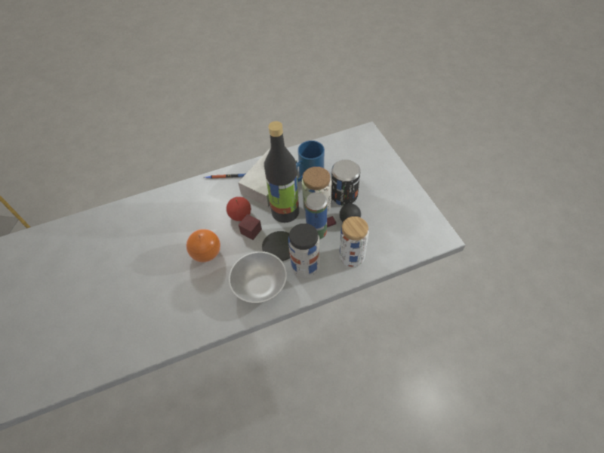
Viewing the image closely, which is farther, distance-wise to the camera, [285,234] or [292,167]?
[285,234]

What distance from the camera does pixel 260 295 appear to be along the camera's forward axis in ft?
3.32

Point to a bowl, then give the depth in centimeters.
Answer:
(257, 277), 104.1 centimeters

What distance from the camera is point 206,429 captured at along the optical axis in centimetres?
161.5

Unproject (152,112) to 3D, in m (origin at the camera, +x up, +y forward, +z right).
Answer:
(0.721, 2.700, -0.945)

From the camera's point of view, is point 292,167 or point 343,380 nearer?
point 292,167

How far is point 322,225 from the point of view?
1051 mm

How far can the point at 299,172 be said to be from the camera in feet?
3.95

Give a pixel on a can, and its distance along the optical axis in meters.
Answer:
(316,212), 1.002 meters

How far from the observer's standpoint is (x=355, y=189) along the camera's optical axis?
1117 millimetres

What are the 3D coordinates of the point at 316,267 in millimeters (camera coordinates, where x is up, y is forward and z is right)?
(-98, 1018, 35)

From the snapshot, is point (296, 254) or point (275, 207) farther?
point (275, 207)

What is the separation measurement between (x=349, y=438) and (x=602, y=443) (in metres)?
0.91

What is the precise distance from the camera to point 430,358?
173.6 cm

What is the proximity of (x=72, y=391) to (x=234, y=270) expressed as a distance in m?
0.42

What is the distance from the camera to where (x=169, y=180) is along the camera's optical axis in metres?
2.36

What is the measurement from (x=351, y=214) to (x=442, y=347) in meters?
0.97

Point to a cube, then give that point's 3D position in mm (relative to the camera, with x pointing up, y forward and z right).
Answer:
(250, 226), at (-1, 1084, -131)

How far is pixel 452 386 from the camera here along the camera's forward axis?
1.67 meters

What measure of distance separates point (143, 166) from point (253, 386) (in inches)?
55.27
